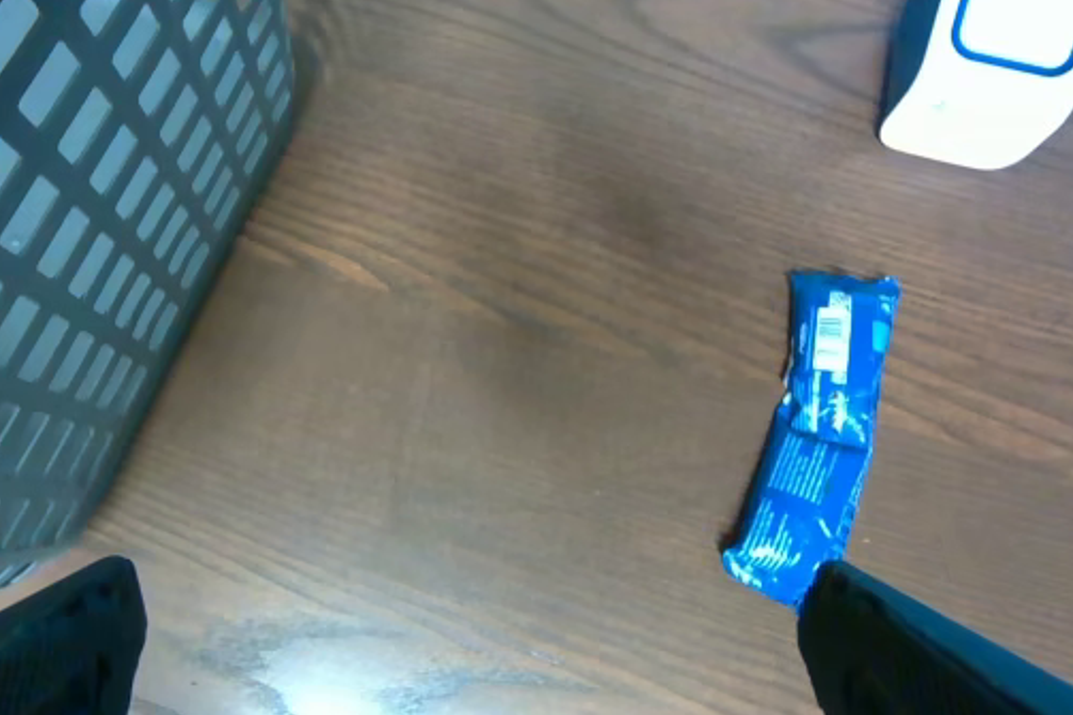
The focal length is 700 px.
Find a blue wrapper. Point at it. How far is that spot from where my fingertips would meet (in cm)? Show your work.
Where the fingertips would meet: pixel (460, 598), depth ≈ 9.5 cm
Blue wrapper: pixel (820, 440), depth ≈ 37.6 cm
Ahead = object depth - fingertip depth = 37.6 - 9.5 = 28.1 cm
Right of the fingertips ≈ 19.3 cm
Down from the fingertips ≈ 1.4 cm
Distance = sqrt(ahead^2 + right^2 + down^2) = sqrt(28.1^2 + 19.3^2 + 1.4^2) = 34.1 cm
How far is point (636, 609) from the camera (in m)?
0.375
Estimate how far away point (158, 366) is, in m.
0.378
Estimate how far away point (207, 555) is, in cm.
38.1
